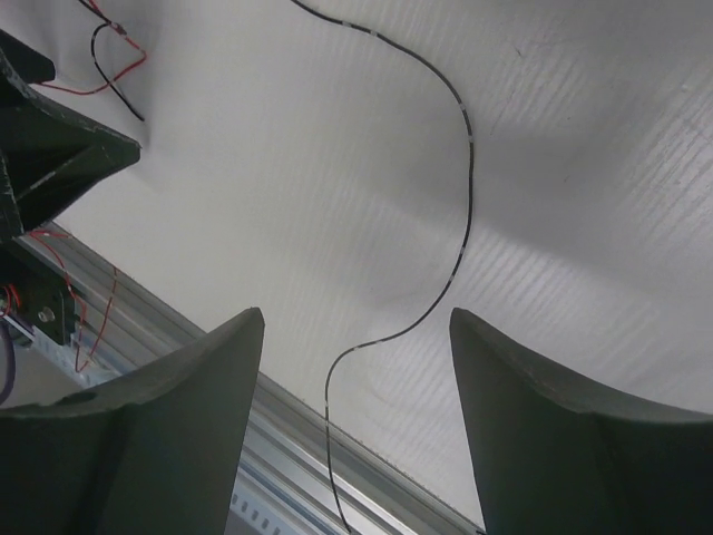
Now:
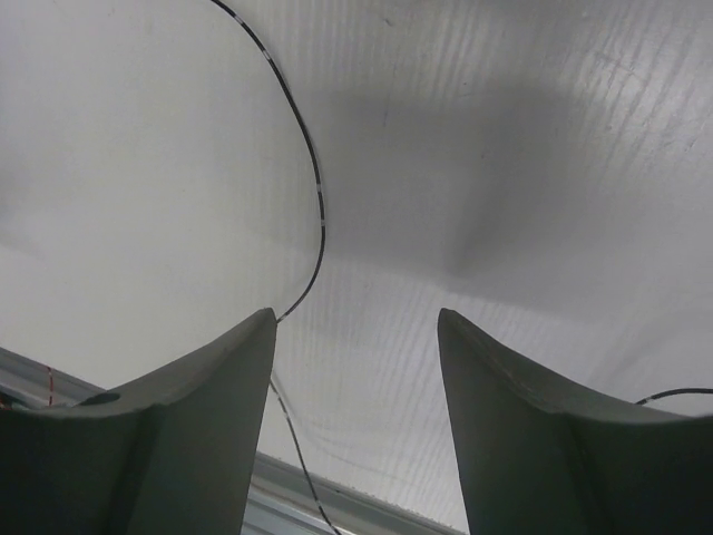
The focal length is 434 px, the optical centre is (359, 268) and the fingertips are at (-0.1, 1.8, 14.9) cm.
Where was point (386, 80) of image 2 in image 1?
[503, 100]
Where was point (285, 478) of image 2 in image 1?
[307, 426]
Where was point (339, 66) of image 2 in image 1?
[468, 78]
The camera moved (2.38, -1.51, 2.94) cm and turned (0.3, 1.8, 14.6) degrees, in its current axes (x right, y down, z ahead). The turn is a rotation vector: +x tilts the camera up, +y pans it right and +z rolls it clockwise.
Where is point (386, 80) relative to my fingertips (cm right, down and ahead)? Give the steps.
In image 1: (503, 100)
Lens distortion: small
Corrected for the turn = (503, 100) rotated by (-0.3, -1.8, -14.6) degrees = (442, 75)
Parallax in x = 442 − 386 = 56 px
Pixels from centre = 442 − 359 = 83 px
Depth = (focal length × move right − pixels from centre × move ahead) / parallax = (434 × 2.38 − 83 × 2.94) / 56 = (1032.92 − 244.02) / 56 = 788.9 / 56 = 14.1 cm
Right of the camera = (x − centre x) × depth / focal length = (386 − 359) × 14.1 / 434 = 0.9 cm
Down from the camera = (y − centre y) × depth / focal length = (80 − 268) × 14.1 / 434 = -6.1 cm
From the fingertips = (right, down, depth) − fingertips = (0.9, -6.1, 14.1) − (-0.1, 1.8, 14.9) = (1.0, -7.9, -0.8) cm
Would the fingertips close on that exact spot? no
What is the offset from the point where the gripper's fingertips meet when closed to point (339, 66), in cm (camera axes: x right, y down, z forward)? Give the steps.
In image 1: (468, 78)
Lens distortion: small
Corrected for the turn = (468, 78) rotated by (-0.3, -1.8, -14.6) degrees = (403, 62)
Parallax in x = 403 − 339 = 64 px
Pixels from centre = 403 − 359 = 44 px
Depth = (focal length × move right − pixels from centre × move ahead) / parallax = (434 × 2.38 − 44 × 2.94) / 64 = (1032.92 − 129.36) / 64 = 903.56 / 64 = 14.1 cm
Right of the camera = (x − centre x) × depth / focal length = (339 − 359) × 14.1 / 434 = -0.6 cm
Down from the camera = (y − centre y) × depth / focal length = (66 − 268) × 14.1 / 434 = -6.6 cm
From the fingertips = (right, down, depth) − fingertips = (-0.6, -6.6, 14.1) − (-0.1, 1.8, 14.9) = (-0.5, -8.4, -0.8) cm
Would the fingertips close on that exact spot? no
